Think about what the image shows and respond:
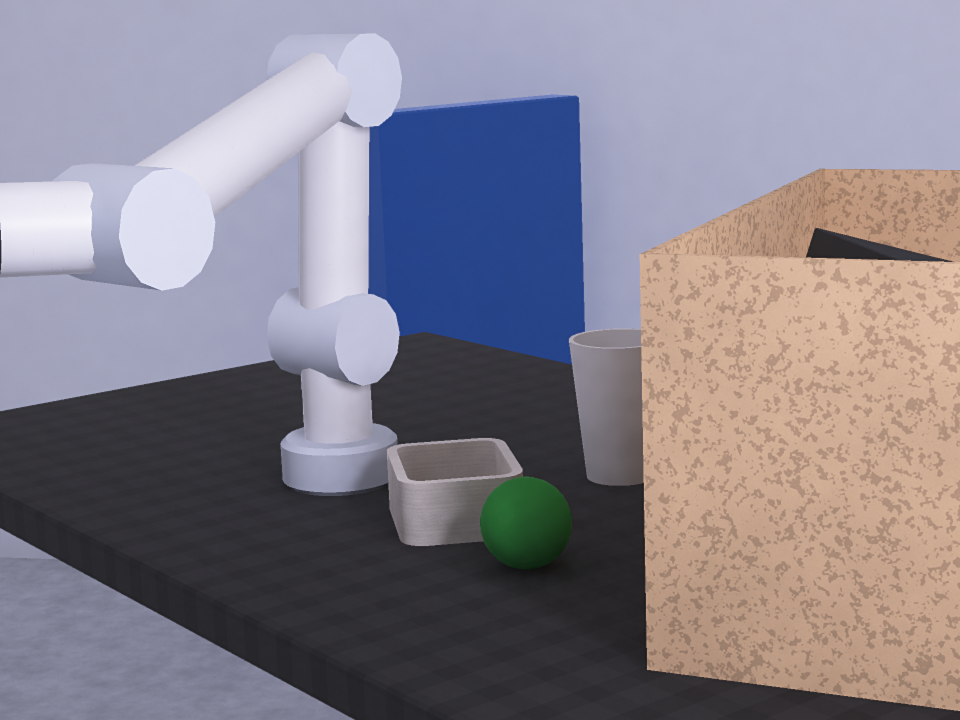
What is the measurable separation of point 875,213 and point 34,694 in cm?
237.1

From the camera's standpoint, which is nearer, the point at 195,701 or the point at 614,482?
the point at 614,482

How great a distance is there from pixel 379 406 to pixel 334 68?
1.306 ft

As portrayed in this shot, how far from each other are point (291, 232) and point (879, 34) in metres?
1.251

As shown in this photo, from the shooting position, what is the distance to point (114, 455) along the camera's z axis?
1.381 meters

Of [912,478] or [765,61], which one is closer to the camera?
[912,478]

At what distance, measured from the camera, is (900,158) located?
3365mm

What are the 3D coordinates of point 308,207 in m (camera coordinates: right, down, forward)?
(-0.121, -0.107, 1.230)

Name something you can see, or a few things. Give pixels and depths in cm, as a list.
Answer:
- tray [445,499]: 112.6 cm

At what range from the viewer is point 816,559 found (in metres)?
0.865

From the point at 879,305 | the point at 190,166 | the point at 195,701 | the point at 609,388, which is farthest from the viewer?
the point at 195,701

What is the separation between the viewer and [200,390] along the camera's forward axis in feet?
5.229

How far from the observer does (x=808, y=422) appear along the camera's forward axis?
33.53 inches

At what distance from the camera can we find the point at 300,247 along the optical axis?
1.242 m

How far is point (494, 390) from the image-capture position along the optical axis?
5.086ft

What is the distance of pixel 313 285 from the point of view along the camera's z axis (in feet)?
4.055

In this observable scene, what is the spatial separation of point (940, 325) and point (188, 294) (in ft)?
9.969

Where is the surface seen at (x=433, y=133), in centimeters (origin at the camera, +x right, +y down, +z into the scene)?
(-8.2, -40.1, 309.7)
